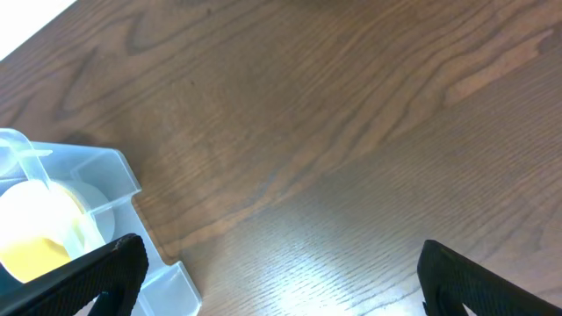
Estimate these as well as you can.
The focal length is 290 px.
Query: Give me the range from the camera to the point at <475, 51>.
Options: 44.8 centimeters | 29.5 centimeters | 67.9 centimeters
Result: 29.5 centimeters
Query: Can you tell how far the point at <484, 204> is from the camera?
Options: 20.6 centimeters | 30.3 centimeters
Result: 30.3 centimeters
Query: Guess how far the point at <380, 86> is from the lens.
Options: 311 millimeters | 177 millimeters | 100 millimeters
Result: 311 millimeters
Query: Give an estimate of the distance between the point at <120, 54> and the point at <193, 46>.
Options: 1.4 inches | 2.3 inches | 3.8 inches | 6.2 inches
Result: 3.8 inches
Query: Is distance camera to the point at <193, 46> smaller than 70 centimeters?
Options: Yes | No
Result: Yes
